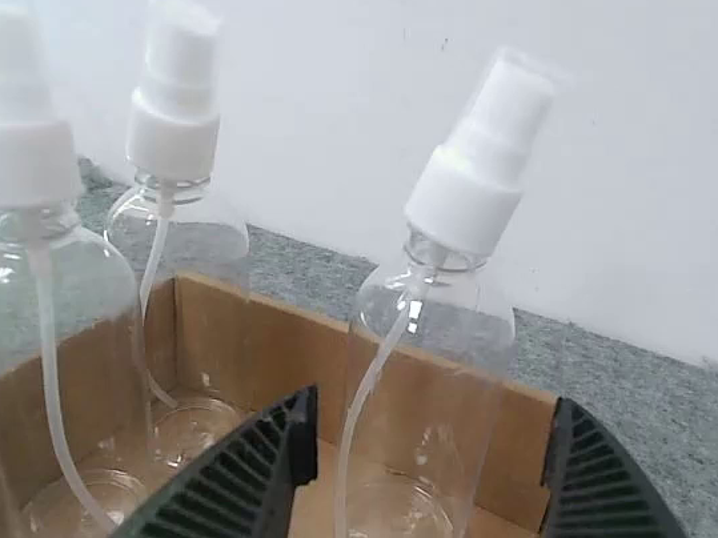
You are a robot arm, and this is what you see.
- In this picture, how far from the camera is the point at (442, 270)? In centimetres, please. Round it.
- 15 centimetres
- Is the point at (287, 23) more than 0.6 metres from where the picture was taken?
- No
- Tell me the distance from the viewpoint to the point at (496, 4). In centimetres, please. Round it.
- 31 centimetres
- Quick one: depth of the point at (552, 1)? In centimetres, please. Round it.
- 29 centimetres
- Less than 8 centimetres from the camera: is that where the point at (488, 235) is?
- No
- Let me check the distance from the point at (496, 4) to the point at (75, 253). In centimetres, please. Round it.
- 25 centimetres
